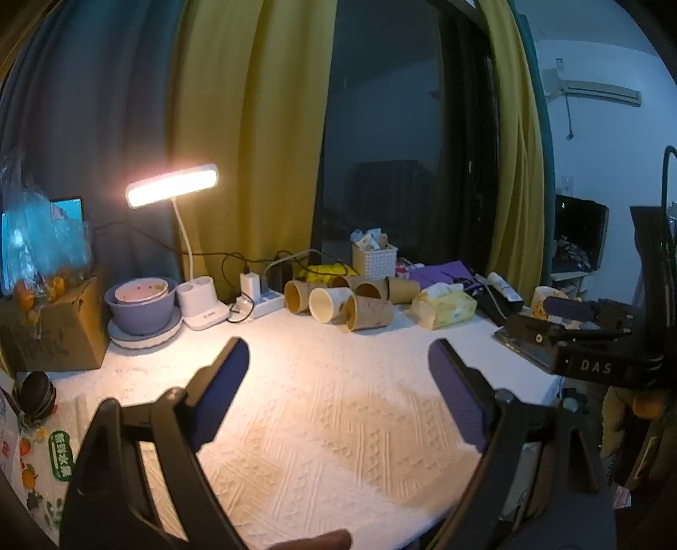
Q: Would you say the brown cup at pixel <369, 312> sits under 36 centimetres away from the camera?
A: nope
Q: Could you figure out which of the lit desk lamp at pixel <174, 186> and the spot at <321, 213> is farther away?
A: the spot at <321, 213>
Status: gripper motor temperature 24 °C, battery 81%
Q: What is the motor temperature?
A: The gripper motor temperature is 24 °C.
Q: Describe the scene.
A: A table with a pale patterned cloth stands by a window with yellow and blue-grey curtains. Several paper cups lie on their sides near the back, with bowls and a cardboard box to the left. Dark gripper jaws reach in from the front, and an air conditioner hangs on the wall at the right.
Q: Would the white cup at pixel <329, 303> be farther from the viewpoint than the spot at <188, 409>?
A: yep
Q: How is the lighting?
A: Dim room, bright warm lamplight
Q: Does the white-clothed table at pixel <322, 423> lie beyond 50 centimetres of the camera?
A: nope
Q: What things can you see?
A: I can see a desk lamp, paper cups, a tissue pack, stacked bowls, a cardboard box, a power strip, a white basket and curtains.
